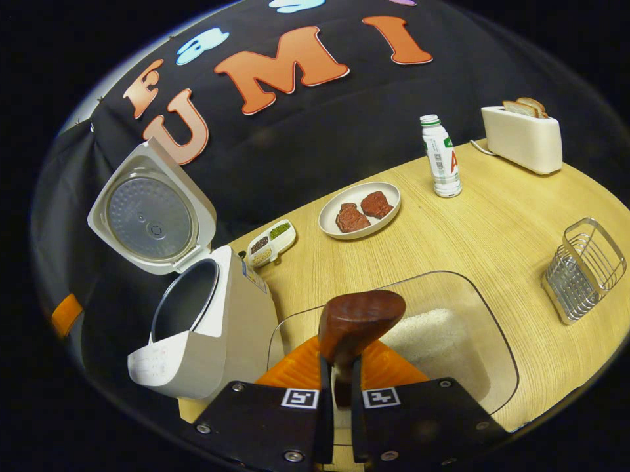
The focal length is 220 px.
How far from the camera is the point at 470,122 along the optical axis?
0.491 metres

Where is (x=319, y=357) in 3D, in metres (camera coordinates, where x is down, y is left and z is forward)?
(0.078, 0.000, 0.101)

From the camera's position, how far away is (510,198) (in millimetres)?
265

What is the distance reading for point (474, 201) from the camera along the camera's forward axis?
12.53 inches

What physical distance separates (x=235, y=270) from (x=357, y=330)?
0.242 m

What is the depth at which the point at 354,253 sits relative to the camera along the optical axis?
395mm

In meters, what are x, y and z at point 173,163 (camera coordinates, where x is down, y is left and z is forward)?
(-0.120, 0.212, 0.240)

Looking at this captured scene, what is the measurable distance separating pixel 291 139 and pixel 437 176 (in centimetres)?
45.1

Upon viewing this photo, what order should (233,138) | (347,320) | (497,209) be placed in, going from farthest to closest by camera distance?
(233,138), (497,209), (347,320)

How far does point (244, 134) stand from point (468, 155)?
69.0cm

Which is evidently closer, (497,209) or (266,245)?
(497,209)

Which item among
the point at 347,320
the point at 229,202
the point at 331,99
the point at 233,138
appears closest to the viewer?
the point at 347,320

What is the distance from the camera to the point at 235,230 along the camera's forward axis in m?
0.820

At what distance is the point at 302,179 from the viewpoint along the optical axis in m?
0.689

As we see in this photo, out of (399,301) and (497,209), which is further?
(497,209)

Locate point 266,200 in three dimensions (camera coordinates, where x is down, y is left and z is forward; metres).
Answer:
(-0.144, 0.180, 0.744)

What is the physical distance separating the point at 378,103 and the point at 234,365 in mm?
742

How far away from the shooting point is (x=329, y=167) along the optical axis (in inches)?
25.98

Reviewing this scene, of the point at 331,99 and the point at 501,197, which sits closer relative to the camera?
the point at 501,197

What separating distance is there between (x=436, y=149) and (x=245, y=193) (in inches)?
24.63

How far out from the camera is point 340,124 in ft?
1.827

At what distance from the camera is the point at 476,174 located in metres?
0.371

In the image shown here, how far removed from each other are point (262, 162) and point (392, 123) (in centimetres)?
44.6
